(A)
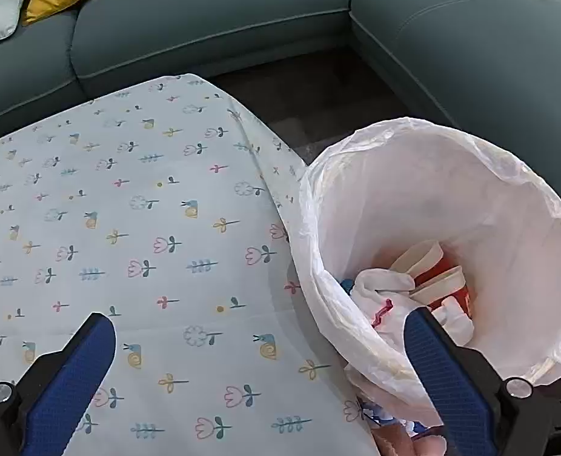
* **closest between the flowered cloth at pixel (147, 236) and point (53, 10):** flowered cloth at pixel (147, 236)
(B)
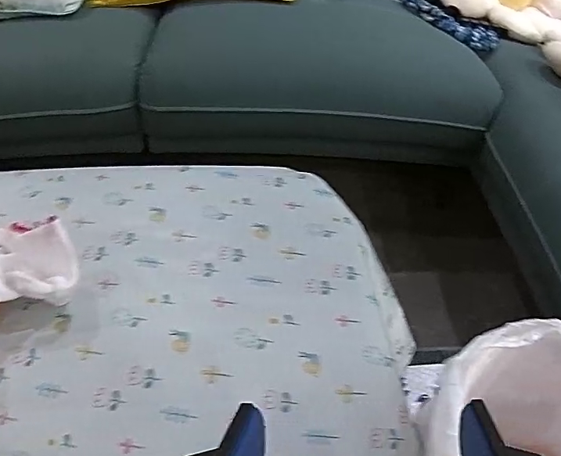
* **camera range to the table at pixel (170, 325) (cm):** 34.8
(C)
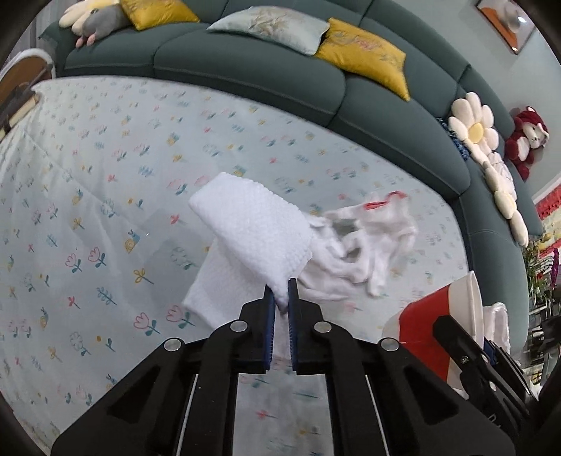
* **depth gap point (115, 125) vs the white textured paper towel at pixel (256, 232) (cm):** 8.8
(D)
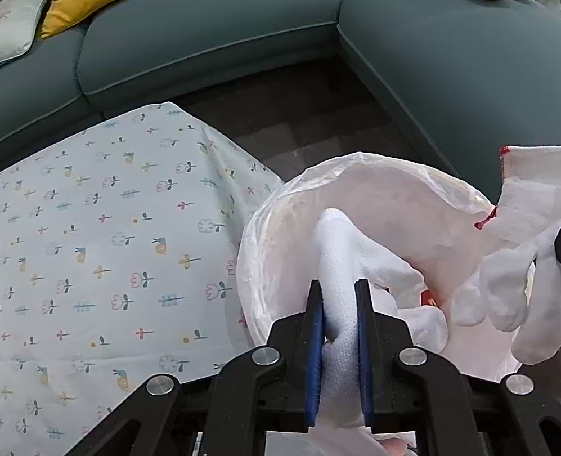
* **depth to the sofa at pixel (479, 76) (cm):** 48.1
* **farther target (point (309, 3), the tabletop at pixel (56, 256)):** point (309, 3)
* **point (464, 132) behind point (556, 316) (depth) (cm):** 37.9
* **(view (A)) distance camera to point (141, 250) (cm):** 29.3
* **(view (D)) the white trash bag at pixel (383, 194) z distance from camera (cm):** 35.1
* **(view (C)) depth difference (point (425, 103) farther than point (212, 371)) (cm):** 80.1
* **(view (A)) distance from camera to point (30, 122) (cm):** 71.4
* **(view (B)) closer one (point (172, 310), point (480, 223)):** point (172, 310)
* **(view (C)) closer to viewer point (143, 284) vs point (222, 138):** point (143, 284)
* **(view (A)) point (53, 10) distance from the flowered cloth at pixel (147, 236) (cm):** 85.2
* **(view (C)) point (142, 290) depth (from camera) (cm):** 14.9
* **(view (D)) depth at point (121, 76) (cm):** 69.7
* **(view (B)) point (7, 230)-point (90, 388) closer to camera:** point (90, 388)
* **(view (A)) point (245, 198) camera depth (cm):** 31.6
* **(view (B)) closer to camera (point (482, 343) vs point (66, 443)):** point (66, 443)
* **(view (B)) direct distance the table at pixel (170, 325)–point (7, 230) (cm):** 16.3
